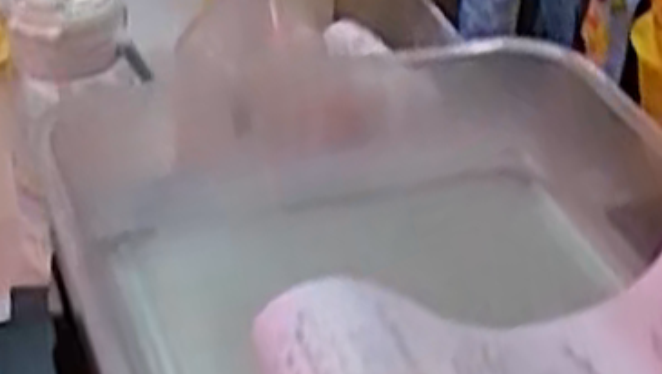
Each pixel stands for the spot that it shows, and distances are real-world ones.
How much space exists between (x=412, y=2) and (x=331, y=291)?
0.523 m

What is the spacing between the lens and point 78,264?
59.9 cm

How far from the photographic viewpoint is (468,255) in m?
0.681

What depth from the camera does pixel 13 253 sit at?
0.822 metres

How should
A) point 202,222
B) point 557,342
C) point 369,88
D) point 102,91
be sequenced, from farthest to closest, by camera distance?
point 369,88
point 102,91
point 202,222
point 557,342

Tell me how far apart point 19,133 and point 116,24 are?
104mm

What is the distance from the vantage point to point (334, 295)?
1.631ft

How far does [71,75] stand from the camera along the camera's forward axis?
2.477ft

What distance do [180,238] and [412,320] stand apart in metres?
0.156

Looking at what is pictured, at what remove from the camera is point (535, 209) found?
673 mm

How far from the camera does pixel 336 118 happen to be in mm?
819

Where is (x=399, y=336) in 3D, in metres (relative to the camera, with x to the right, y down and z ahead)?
(0.025, 0.054, 0.489)

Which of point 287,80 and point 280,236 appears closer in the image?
point 280,236

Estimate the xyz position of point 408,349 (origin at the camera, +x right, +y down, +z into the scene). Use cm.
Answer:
(2.8, 5.9, 49.0)

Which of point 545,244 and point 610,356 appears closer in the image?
point 610,356

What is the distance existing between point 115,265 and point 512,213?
0.202 metres

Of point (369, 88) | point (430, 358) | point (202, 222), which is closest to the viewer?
point (430, 358)

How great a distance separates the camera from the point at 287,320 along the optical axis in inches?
19.59

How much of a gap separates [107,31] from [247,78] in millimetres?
91

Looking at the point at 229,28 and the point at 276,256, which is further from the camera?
the point at 229,28

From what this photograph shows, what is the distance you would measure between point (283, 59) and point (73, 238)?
0.239m

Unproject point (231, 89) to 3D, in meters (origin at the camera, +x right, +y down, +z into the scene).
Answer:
(-0.057, -0.056, 0.780)

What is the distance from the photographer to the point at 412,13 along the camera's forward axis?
99.2 centimetres
